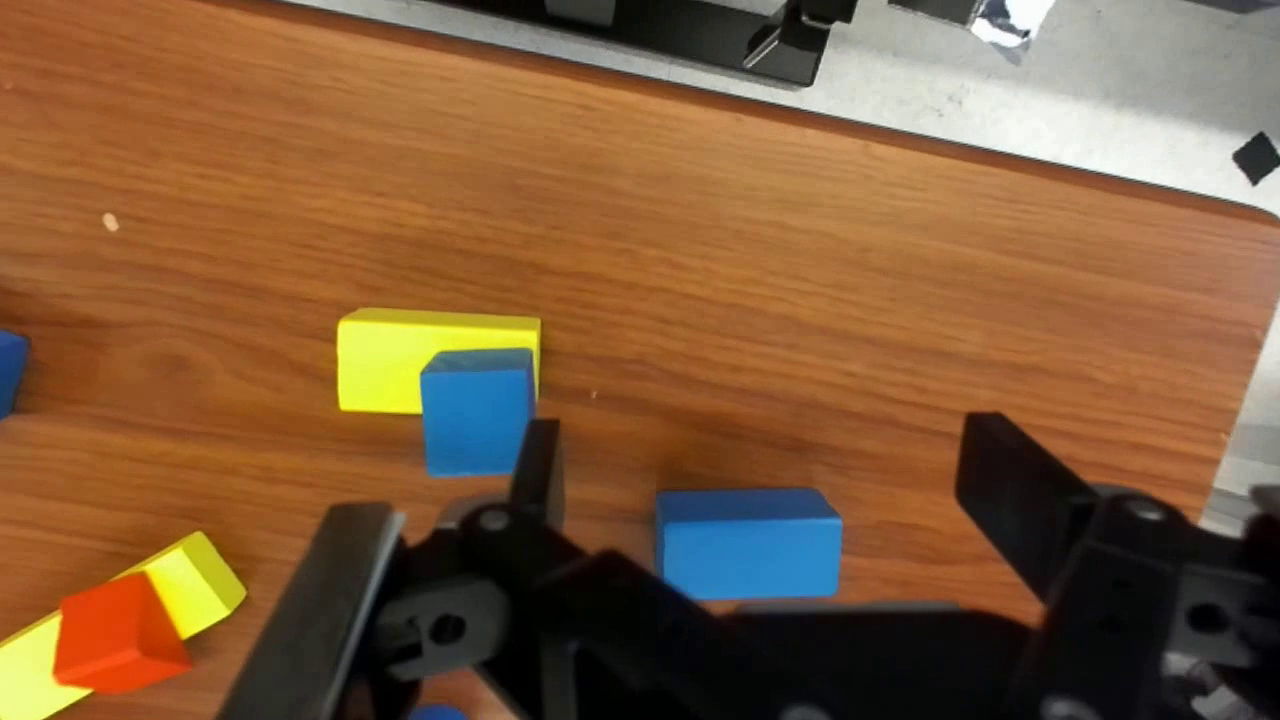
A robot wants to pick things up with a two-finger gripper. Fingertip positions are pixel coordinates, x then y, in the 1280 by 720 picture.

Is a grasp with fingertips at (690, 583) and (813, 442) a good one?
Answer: Yes

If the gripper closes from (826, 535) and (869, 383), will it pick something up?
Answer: No

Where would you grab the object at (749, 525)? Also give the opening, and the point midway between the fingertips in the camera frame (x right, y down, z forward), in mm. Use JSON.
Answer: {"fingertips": [[631, 519], [842, 511]], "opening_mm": 75, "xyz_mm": [34, 54, 258]}

